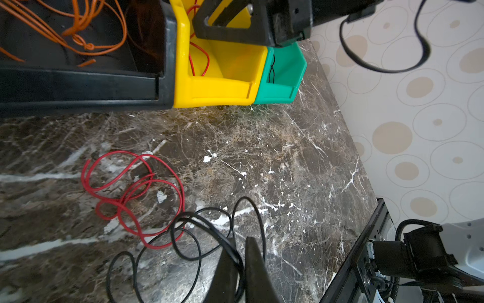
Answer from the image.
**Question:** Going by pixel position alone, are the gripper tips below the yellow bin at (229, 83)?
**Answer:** Yep

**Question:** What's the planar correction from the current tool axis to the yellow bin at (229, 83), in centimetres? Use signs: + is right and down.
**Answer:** [-1.0, -6.4]

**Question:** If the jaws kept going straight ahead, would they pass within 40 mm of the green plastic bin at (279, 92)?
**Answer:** Nope

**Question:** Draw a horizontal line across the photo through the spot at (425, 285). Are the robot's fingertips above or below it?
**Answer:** Above

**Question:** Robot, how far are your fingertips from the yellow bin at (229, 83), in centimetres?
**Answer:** 16.6

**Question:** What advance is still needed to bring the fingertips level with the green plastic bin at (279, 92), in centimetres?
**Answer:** 23.5

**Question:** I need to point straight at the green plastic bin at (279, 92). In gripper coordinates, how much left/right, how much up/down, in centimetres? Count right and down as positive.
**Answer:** [7.1, -4.3]

